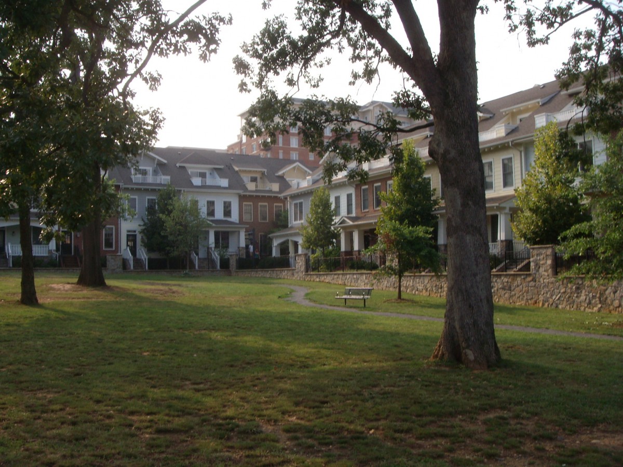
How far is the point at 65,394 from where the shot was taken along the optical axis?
830 centimetres

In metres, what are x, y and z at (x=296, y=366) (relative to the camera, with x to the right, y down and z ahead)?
(-0.25, 2.21, 10.53)

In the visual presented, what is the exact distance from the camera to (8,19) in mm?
10547

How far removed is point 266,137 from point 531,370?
8231mm

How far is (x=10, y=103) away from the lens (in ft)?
38.1

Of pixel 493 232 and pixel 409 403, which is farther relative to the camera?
pixel 493 232

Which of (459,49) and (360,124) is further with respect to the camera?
(360,124)

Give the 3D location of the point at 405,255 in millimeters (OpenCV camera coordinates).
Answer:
(3708, 868, 24922)

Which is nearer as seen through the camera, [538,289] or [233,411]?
[233,411]

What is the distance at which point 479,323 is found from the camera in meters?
9.81

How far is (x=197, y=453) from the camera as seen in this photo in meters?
6.05

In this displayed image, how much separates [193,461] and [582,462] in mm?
3599

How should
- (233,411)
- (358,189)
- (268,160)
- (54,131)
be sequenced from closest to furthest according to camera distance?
(233,411)
(54,131)
(358,189)
(268,160)

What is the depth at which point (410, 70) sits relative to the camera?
1056cm

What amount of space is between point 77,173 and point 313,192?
115ft

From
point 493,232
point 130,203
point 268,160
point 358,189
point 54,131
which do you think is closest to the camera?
point 54,131

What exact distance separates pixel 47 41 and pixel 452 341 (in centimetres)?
939

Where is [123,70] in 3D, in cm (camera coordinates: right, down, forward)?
(-393, -341, 1323)

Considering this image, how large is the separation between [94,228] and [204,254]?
26.3 m

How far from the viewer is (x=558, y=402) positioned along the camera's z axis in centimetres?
793

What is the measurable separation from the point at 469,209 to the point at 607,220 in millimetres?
8430

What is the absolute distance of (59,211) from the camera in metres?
10.6

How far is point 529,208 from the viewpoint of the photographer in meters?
25.9
